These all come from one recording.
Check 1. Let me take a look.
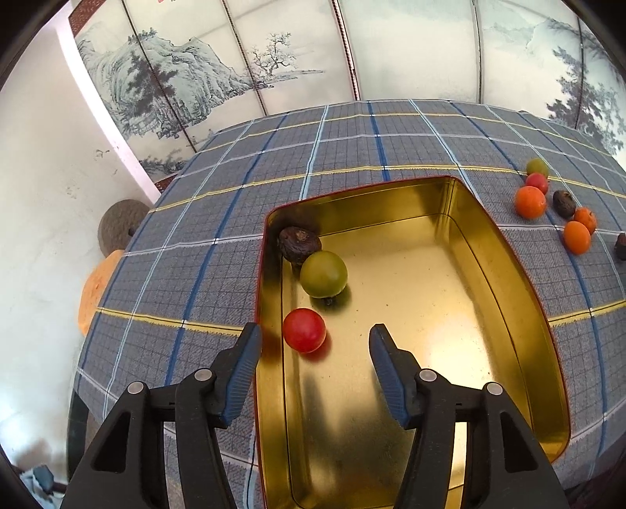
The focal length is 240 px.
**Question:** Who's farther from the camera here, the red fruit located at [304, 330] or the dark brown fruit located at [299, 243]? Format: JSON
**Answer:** {"answer": "dark brown fruit"}

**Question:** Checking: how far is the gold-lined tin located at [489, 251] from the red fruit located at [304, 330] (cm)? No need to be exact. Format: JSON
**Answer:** {"answer_cm": 16}

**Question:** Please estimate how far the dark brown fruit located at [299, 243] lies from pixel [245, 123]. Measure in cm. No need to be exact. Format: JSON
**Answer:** {"answer_cm": 55}

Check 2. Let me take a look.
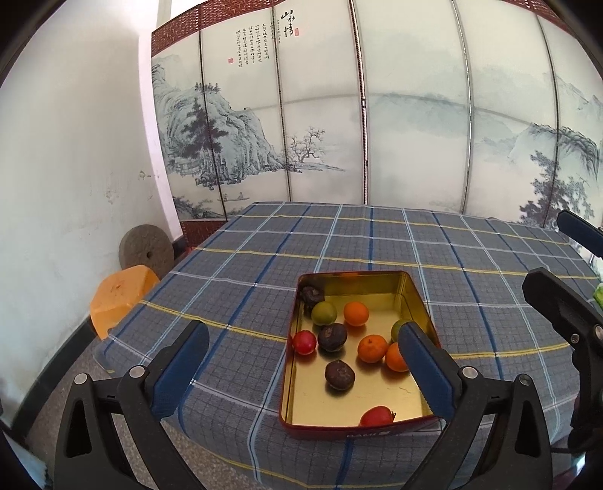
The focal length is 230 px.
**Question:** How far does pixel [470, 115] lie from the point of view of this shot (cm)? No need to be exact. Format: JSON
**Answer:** {"answer_cm": 67}

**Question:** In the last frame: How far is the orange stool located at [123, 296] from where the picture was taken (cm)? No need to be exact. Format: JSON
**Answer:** {"answer_cm": 67}

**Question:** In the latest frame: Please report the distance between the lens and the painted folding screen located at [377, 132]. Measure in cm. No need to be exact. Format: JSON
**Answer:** {"answer_cm": 87}

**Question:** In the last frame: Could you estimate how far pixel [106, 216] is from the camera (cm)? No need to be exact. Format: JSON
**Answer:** {"answer_cm": 112}

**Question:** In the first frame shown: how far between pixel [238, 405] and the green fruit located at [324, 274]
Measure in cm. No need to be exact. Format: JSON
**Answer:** {"answer_cm": 11}

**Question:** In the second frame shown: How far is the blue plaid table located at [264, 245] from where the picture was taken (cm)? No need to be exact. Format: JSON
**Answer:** {"answer_cm": 56}

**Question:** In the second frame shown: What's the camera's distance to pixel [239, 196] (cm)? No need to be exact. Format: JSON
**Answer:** {"answer_cm": 145}

